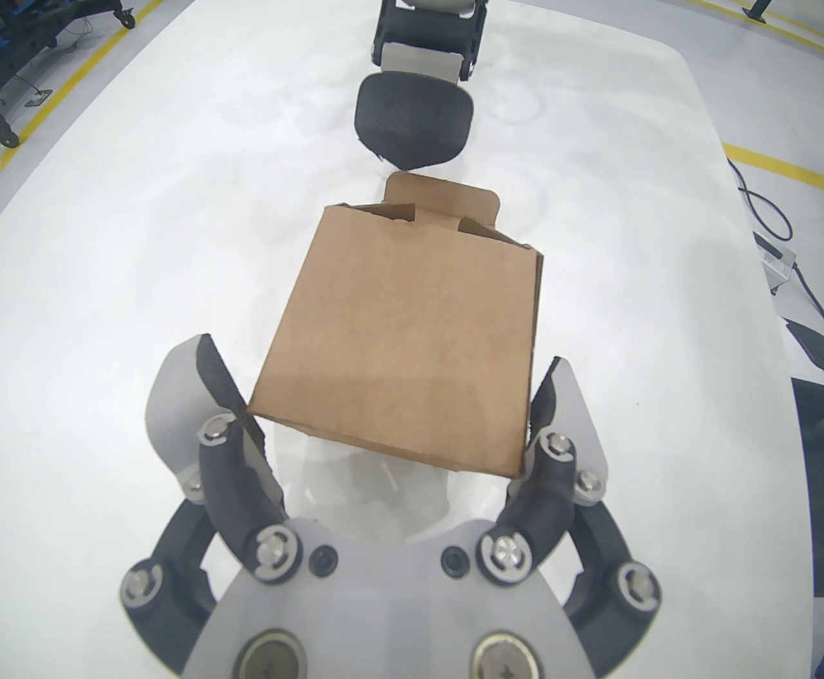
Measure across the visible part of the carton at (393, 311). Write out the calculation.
True size ≈ 8.3 cm
Edge pixels: (294, 287), (534, 346)
Size in pixels = √((534 - 294)² + (346 - 287)²) = 247 px
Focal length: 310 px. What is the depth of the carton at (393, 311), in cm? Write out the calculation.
Distance = focal length · true size / size in pixels = 310 · 8.3 / 247 = 10.4 cm
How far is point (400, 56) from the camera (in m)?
0.138
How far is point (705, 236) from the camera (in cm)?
22.6
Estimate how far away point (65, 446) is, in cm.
15.5
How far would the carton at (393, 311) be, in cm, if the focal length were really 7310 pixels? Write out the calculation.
Distance = focal length · true size / size in pixels = 7310 · 8.3 / 247 = 245.6 cm
